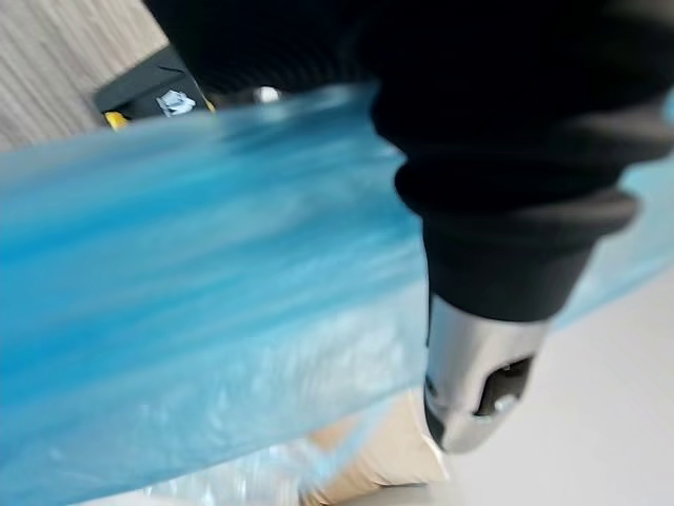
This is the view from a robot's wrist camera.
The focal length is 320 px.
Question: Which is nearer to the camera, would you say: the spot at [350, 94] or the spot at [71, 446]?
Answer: spot at [350, 94]

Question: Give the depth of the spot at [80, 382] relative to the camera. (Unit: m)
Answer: 0.149

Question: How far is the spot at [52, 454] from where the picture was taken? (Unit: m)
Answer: 0.146

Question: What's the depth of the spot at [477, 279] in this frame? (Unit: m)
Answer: 0.113

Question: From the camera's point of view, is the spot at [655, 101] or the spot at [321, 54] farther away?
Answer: spot at [655, 101]

